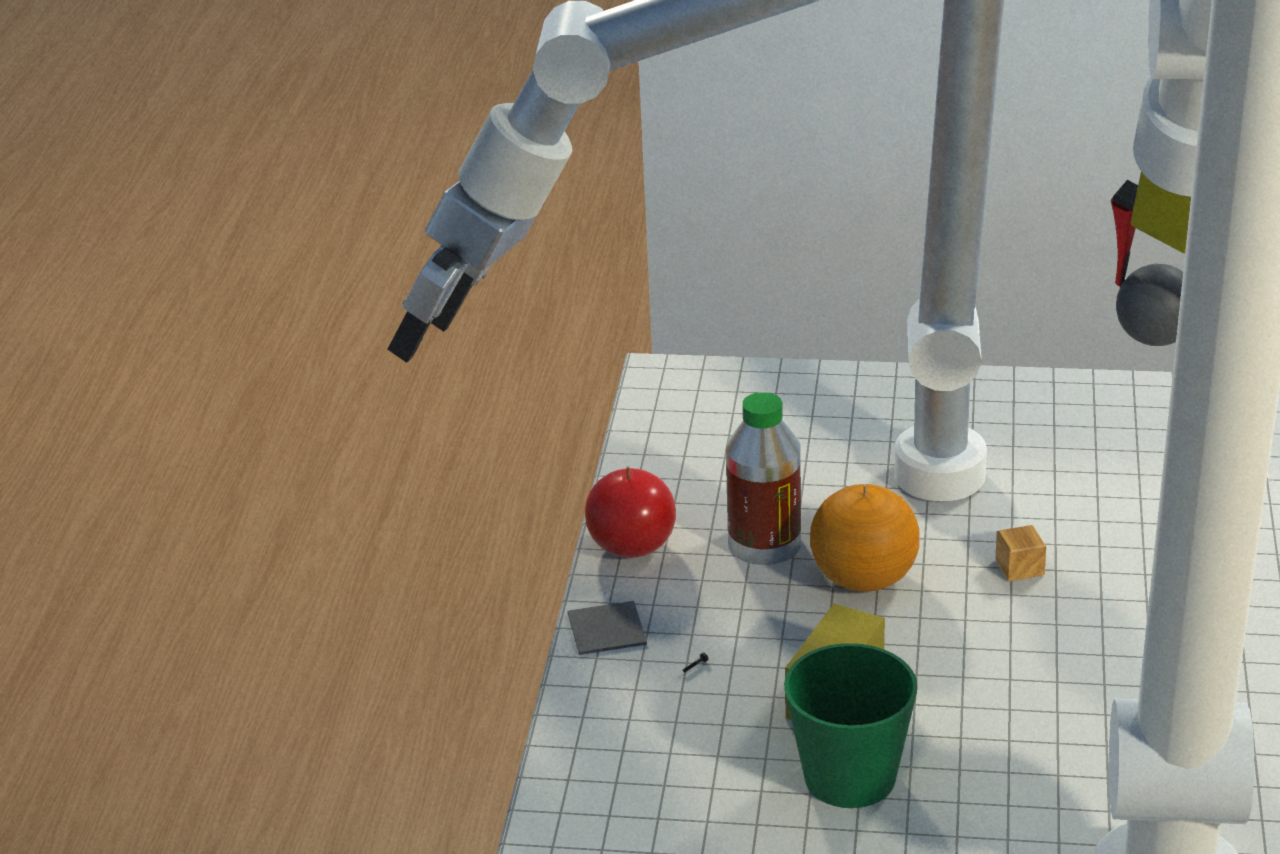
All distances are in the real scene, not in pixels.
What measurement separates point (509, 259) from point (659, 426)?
1.97 meters

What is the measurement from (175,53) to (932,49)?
2.80 meters

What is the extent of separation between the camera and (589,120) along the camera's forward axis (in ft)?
14.48

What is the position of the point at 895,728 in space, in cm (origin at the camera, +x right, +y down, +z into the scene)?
(16.8, 19.8, 162.4)

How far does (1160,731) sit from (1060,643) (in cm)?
33.7

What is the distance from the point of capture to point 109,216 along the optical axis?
418.6cm

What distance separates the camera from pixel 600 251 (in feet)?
13.17

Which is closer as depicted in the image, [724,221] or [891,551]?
[891,551]

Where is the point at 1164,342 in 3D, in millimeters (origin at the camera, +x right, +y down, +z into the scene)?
(358, -58, 1685)

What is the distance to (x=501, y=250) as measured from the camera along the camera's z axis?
6.129 ft

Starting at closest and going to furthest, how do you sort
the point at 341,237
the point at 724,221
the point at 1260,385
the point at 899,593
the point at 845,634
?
the point at 1260,385 → the point at 845,634 → the point at 899,593 → the point at 724,221 → the point at 341,237

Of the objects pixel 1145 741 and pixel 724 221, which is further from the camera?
pixel 724 221

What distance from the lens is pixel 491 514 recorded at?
11.190 ft

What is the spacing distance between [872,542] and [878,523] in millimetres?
15

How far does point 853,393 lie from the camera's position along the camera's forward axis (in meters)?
2.09

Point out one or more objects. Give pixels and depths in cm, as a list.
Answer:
- cup (850, 699): 169.7 cm
- ball (1151, 304): 166.9 cm

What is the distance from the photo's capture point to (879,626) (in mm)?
1755

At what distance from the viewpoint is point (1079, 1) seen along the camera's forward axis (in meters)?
2.15
